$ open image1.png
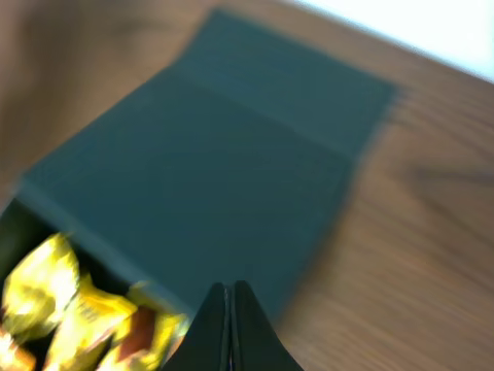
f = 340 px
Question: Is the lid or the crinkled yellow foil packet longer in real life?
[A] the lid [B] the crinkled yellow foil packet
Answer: A

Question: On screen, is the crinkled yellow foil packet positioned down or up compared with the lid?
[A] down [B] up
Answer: A

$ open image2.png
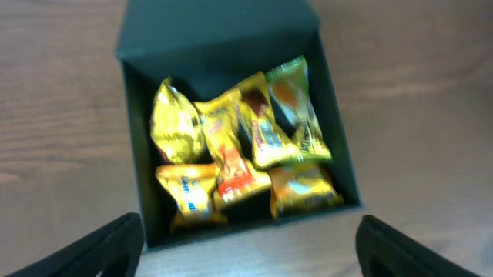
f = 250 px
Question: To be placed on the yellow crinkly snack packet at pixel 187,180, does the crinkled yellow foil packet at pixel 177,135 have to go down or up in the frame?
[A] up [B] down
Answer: B

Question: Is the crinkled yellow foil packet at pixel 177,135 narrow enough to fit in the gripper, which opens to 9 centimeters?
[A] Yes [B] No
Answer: A

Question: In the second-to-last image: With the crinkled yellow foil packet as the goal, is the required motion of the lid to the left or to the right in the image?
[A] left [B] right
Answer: A

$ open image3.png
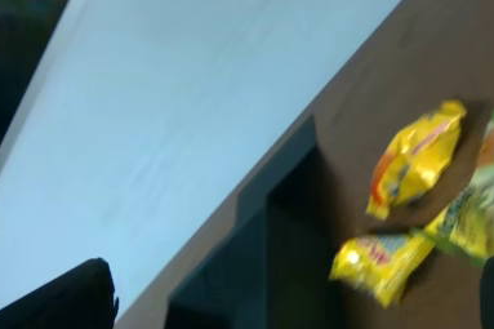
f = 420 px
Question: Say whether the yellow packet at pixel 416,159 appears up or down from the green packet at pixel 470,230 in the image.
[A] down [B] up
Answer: B

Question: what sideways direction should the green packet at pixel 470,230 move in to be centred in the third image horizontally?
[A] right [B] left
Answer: B

